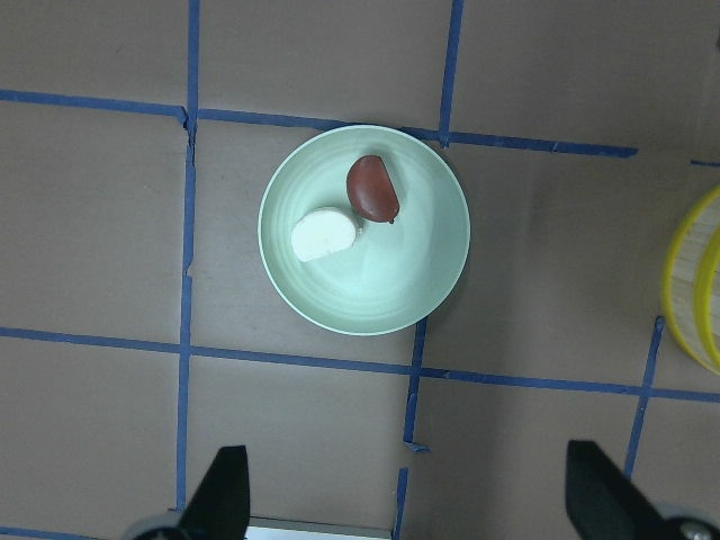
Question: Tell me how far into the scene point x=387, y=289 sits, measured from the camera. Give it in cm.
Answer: Approximately 52.4 cm.

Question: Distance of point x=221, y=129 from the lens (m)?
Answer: 0.500 m, roughly.

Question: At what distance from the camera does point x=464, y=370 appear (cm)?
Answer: Depth: 54.4 cm.

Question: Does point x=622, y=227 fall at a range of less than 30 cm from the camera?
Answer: No

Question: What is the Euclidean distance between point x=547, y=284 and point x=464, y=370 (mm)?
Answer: Just about 123 mm.

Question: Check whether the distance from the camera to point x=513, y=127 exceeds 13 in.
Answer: Yes

